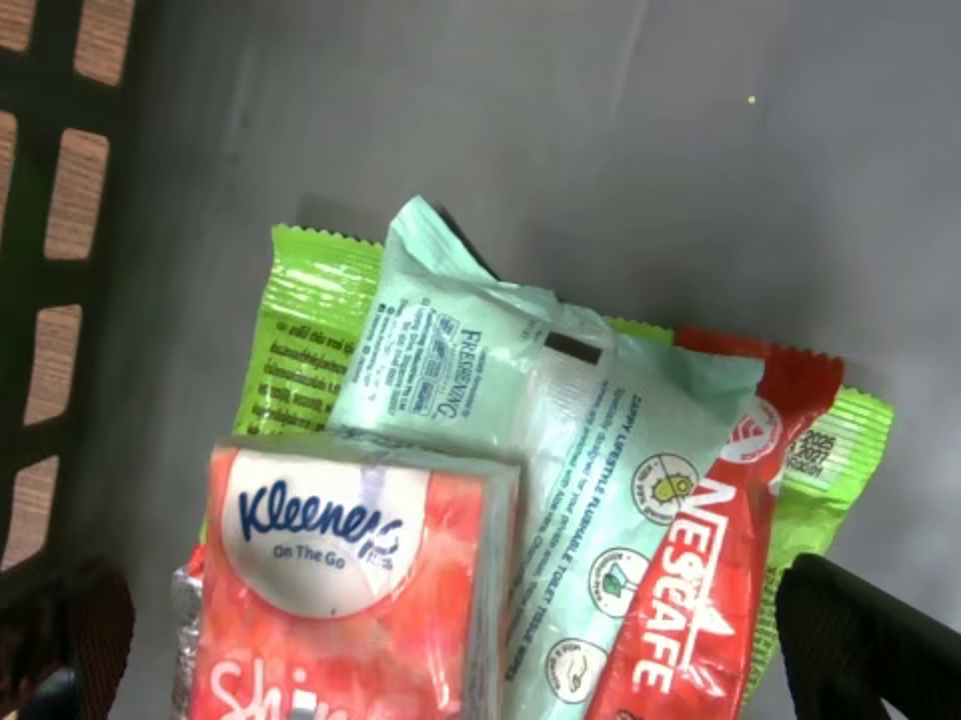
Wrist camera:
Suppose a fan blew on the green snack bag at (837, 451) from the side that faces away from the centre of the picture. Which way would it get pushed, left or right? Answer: Left
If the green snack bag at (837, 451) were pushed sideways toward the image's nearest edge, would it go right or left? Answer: Right
